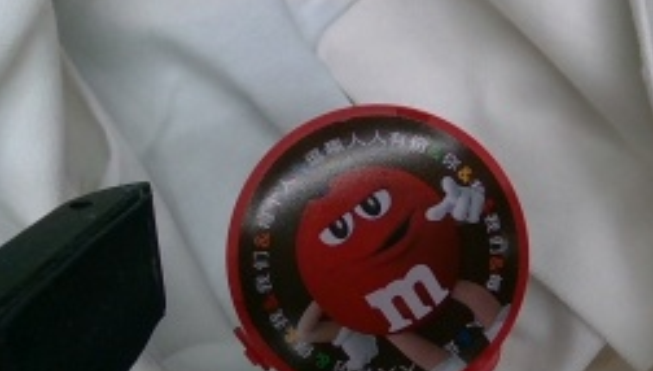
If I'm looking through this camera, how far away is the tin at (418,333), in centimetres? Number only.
11.4
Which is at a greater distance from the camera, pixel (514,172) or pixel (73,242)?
pixel (514,172)
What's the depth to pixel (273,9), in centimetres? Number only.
19.9
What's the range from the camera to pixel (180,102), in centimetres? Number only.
20.2
